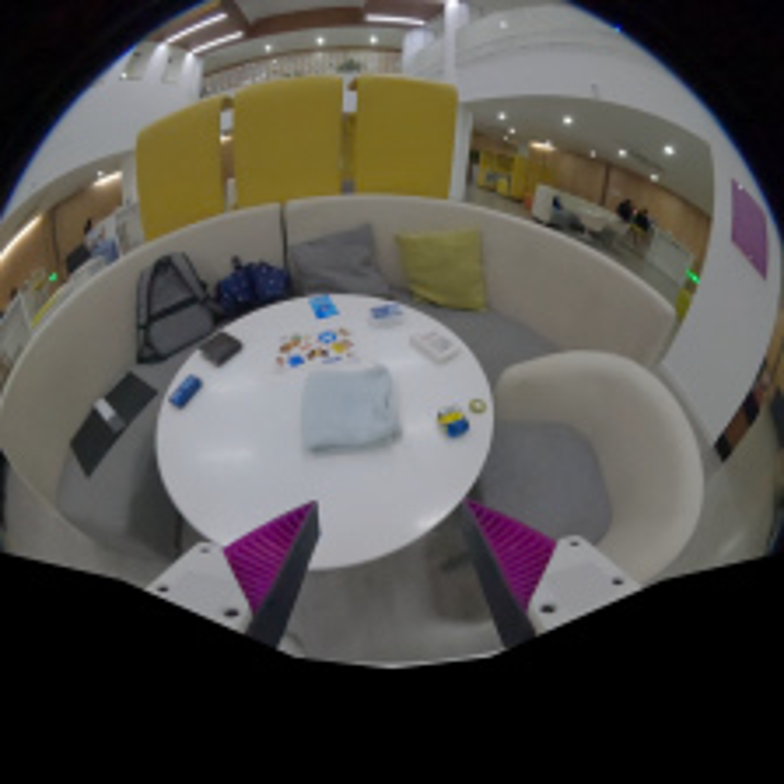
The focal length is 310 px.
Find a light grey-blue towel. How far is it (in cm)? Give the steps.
Pixel: (341, 411)
Edges: (301, 412), (392, 406)
Size in pixels = √((392 − 301)² + (412 − 406)²) = 91 px
Actual size ≈ 18.9 cm
Distance from the camera = focal length × actual size / size in pixels = 310 × 18.9 / 91 = 64.4 cm
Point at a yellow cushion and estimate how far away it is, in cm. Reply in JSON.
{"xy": [442, 267], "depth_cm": 134.7}
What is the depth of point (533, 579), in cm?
8.1
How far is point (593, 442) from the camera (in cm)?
84.0
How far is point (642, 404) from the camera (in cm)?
66.8
